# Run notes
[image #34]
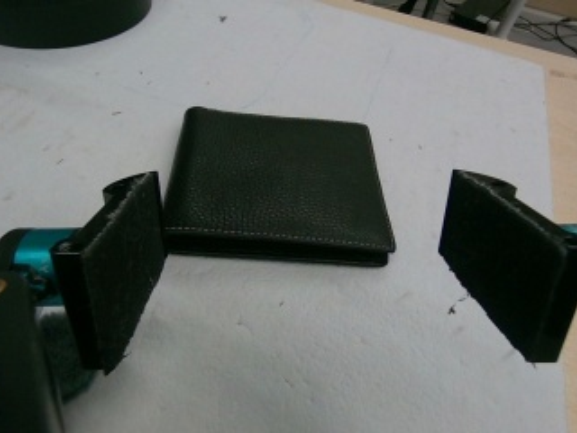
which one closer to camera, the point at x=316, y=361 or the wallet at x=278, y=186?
The point at x=316, y=361.
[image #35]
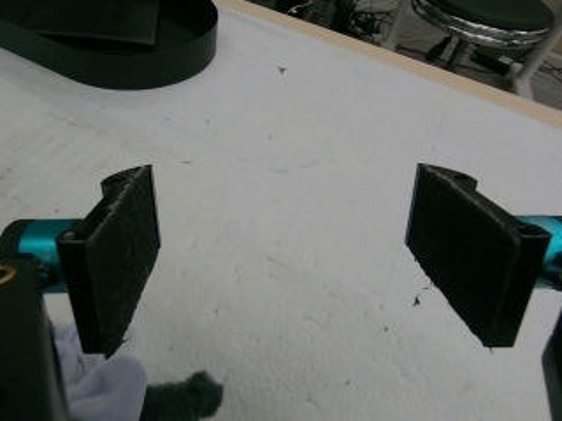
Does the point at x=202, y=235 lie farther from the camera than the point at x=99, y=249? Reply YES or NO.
YES.
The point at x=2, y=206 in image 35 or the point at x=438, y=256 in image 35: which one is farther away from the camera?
The point at x=2, y=206 in image 35.
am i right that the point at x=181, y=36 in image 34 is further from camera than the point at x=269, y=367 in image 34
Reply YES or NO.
YES.
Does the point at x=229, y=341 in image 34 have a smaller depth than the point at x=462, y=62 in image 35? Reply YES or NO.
YES.
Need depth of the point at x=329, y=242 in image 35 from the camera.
23cm.
